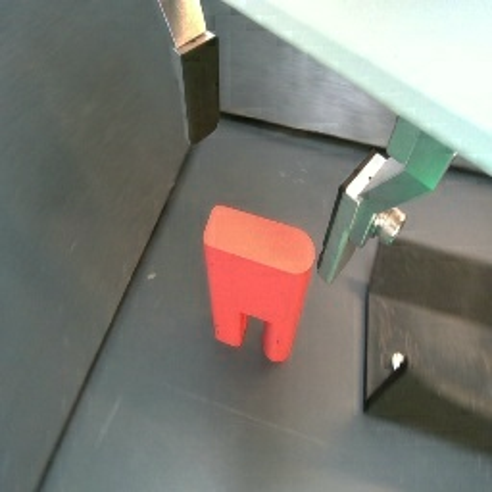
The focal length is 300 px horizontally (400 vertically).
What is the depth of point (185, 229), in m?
0.30
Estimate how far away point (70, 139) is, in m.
0.25
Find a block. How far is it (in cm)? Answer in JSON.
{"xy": [256, 279], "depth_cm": 17.7}
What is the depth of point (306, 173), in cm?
33.7
